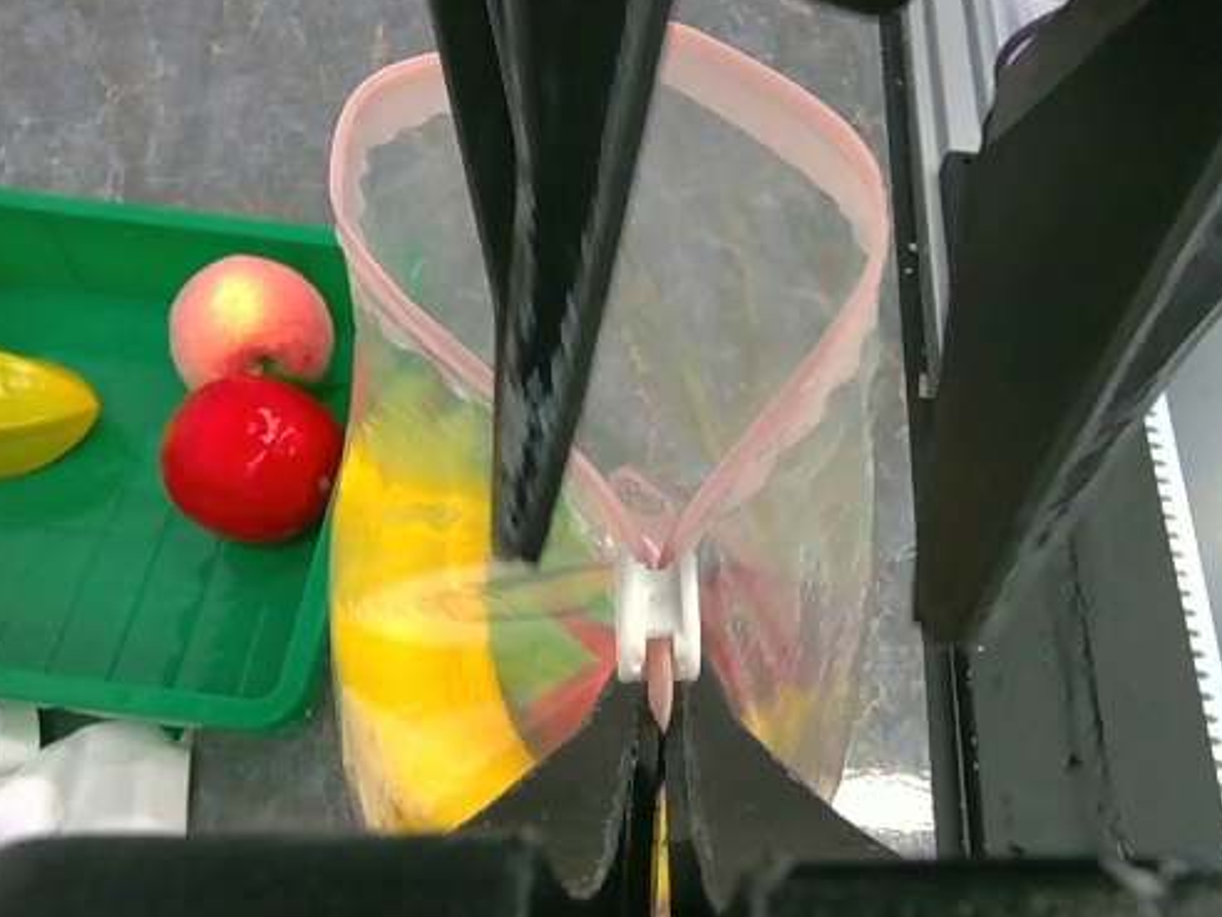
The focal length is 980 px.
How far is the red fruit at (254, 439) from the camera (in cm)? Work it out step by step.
Real span ≈ 6.8 cm
Endpoints: (229, 535), (270, 381)
Span in the image = √((270 − 229)² + (535 − 381)²) = 159 px
Depth = focal length × real span / span in the image = 980 × 6.8 / 159 = 41.9 cm
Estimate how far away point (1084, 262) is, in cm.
9.3
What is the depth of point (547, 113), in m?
0.077
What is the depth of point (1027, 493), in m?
0.098
